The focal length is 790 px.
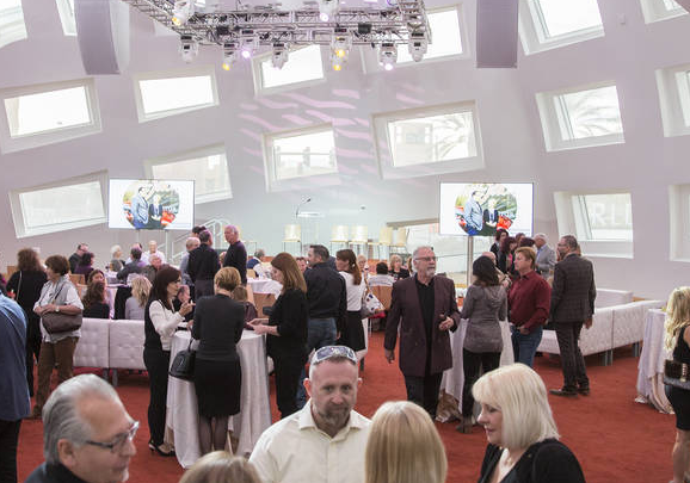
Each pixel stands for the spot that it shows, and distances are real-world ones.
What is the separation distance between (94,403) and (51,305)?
179 inches

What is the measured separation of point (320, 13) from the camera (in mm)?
11317

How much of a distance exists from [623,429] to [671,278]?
7.15 metres

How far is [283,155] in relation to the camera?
55.2 ft

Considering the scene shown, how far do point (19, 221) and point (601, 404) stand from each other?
1269 centimetres

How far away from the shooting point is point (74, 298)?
19.7ft

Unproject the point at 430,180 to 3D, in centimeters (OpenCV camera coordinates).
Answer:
(168, -121, 1545)

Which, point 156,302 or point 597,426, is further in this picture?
point 597,426

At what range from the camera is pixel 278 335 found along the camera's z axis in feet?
17.6

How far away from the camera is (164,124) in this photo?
52.1ft

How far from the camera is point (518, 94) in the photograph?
14.4 m

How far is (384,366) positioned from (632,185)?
259 inches

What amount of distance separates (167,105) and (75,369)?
9560 millimetres

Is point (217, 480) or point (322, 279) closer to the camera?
point (217, 480)

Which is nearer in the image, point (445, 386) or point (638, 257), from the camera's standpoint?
point (445, 386)

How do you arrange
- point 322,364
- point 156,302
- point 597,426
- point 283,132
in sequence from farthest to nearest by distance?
point 283,132, point 597,426, point 156,302, point 322,364

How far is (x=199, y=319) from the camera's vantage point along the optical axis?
478cm

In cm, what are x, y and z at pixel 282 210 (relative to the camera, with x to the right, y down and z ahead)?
(-131, -65, 1633)

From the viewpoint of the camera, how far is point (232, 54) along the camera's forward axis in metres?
13.0

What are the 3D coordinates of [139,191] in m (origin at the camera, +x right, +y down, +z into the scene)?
(-3.85, -0.94, 14.68)

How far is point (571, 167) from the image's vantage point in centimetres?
1400

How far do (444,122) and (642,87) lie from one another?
4.28 m

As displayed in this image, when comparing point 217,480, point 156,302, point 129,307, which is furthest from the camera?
point 129,307
